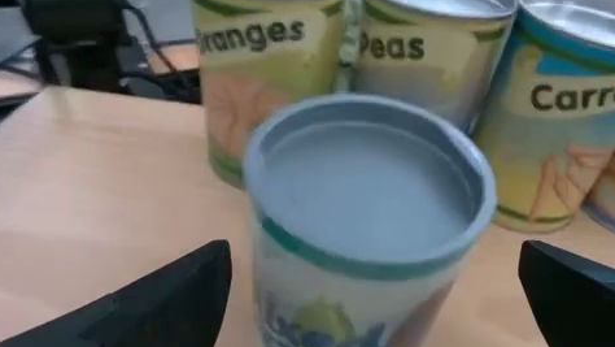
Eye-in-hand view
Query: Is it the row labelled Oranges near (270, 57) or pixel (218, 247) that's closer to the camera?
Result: Looks like pixel (218, 247).
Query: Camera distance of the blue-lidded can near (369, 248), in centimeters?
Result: The depth is 8.9 cm.
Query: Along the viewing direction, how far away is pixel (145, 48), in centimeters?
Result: It's 57.0 cm away.
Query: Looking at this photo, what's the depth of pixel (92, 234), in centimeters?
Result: It's roughly 19.2 cm from the lens.
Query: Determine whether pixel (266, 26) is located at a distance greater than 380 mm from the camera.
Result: No.
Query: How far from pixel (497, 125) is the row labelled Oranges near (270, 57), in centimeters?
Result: Around 10.6 cm.
